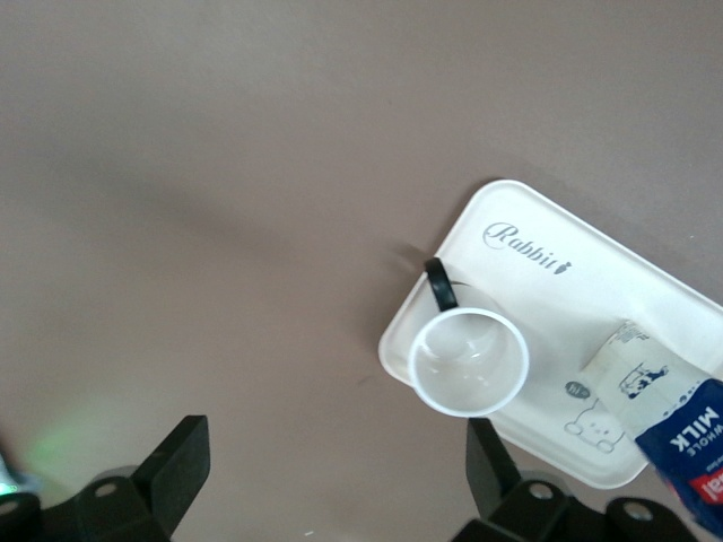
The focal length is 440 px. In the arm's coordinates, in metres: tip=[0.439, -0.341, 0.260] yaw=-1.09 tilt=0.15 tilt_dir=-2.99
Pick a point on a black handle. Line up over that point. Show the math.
Black handle: at (441, 282)
Where the gripper would land: (367, 276)
Gap right in the image ≈ 0.062 m
Gap up in the image ≈ 0.011 m
Image right, in the arm's axes = (cos(yaw), sin(yaw)) = (cos(-1.09), sin(-1.09)) = (0.462, -0.887)
Image up, in the arm's axes = (-sin(yaw), cos(yaw)) = (0.887, 0.462)
Move = gap right · image right + gap up · image up = 0.062 · (0.462, -0.887) + 0.011 · (0.887, 0.462) = (0.038, -0.050) m
Goal = tip + move = (0.439, -0.341) + (0.038, -0.050) = (0.477, -0.391) m
Distance to move = √(0.038² + (-0.050)²) = 0.063 m
Lined up before moving (within 0.02 m)? 0.063 ≥ 0.02, so no
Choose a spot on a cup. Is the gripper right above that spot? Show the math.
Cup: at (468, 360)
Where the gripper would land: (367, 276)
Gap right in the image ≈ 0.099 m
Gap up in the image ≈ -0.087 m
Image right, in the arm's axes = (cos(yaw), sin(yaw)) = (cos(-1.09), sin(-1.09)) = (0.462, -0.887)
Image up, in the arm's axes = (-sin(yaw), cos(yaw)) = (0.887, 0.462)
Move = gap right · image right + gap up · image up = 0.099 · (0.462, -0.887) + (-0.087) · (0.887, 0.462) = (-0.031, -0.128) m
Goal = tip + move = (0.439, -0.341) + (-0.031, -0.128) = (0.408, -0.469) m
Distance to move = √((-0.031)² + (-0.128)²) = 0.132 m
Lined up (within 0.02 m)? 0.132 ≥ 0.02, so no
